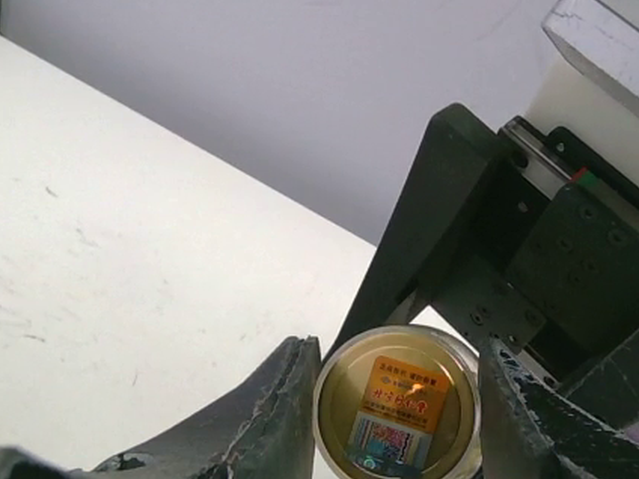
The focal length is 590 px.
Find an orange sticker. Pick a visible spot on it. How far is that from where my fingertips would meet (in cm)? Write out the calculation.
Where the fingertips would meet: pixel (401, 351), depth: about 14.9 cm
Orange sticker: pixel (406, 395), depth: about 12.9 cm
Ahead = object depth - fingertip depth = 12.9 - 14.9 = -2.0 cm
Right of the fingertips: about 0.1 cm
Down from the fingertips: about 0.7 cm
Distance = sqrt(ahead^2 + right^2 + down^2) = sqrt((-2.0)^2 + 0.1^2 + 0.7^2) = 2.1 cm
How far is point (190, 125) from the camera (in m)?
0.658
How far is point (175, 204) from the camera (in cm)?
53.9
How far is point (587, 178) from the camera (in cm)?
15.8
